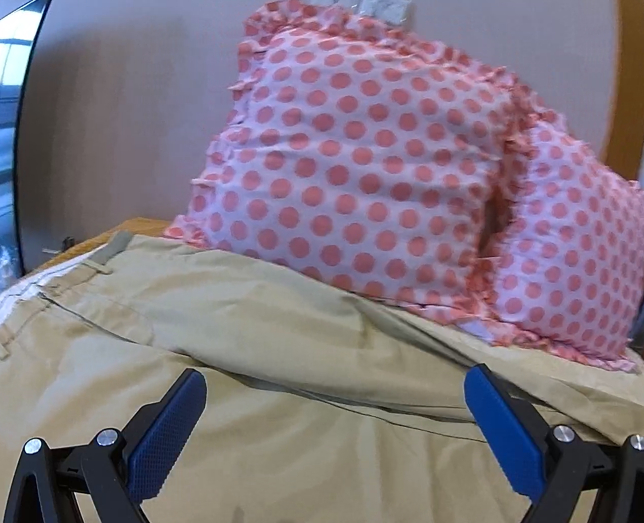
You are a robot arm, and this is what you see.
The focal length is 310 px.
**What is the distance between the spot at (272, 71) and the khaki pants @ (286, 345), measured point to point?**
About 386 millimeters.

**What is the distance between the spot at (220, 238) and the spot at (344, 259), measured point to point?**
About 179 millimeters.

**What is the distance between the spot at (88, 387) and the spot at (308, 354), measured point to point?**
About 193 millimeters.

